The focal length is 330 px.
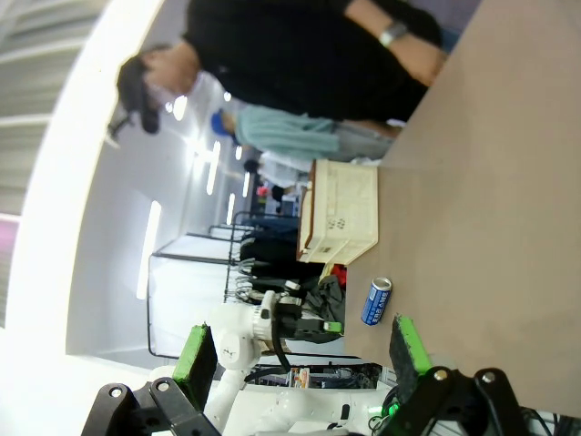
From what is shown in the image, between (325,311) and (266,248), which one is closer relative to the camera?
(325,311)

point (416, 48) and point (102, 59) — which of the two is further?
point (102, 59)

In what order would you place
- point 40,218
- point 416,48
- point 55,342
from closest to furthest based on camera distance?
1. point 416,48
2. point 55,342
3. point 40,218

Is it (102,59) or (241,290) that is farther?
(102,59)

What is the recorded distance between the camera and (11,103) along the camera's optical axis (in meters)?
2.078

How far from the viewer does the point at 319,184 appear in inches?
38.36

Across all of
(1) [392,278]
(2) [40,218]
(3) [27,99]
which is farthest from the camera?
(3) [27,99]

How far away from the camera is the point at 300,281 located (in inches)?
78.29

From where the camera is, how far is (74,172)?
6.465ft

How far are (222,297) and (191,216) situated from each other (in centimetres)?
144.3

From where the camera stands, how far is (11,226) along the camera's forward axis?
1852 mm

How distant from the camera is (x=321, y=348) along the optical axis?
1.803 meters

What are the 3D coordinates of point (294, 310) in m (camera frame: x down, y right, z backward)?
(0.233, 0.010, -0.823)

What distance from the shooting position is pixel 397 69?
2.587 ft

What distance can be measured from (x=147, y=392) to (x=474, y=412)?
4.35 inches

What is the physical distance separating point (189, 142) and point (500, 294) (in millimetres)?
3534

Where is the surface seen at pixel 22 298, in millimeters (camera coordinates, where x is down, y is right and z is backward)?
(516, -1769, -1675)

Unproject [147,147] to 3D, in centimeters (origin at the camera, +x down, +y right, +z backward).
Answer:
(-61.9, -124.7, -273.5)

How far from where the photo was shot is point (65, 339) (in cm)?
164.7

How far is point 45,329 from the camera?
164.4 centimetres

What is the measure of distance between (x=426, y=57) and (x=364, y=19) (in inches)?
6.47

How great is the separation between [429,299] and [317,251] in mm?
530

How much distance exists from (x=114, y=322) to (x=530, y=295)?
2.494 meters
